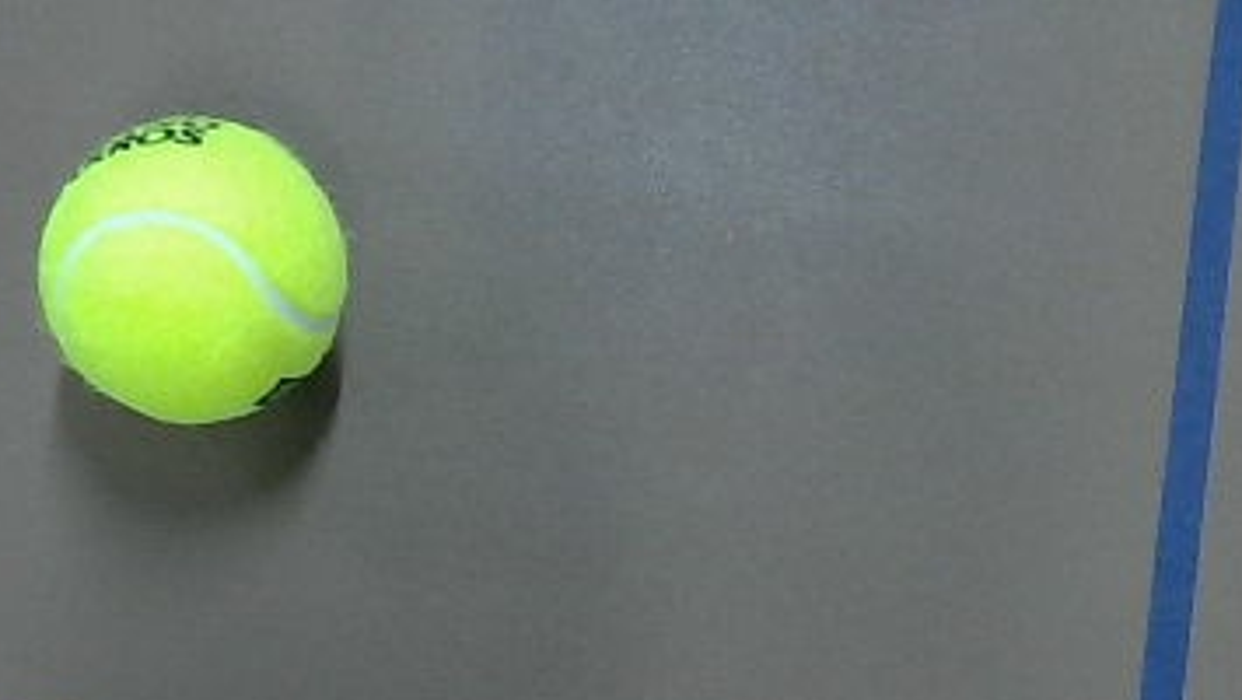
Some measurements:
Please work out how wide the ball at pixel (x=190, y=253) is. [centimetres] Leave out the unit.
6.7
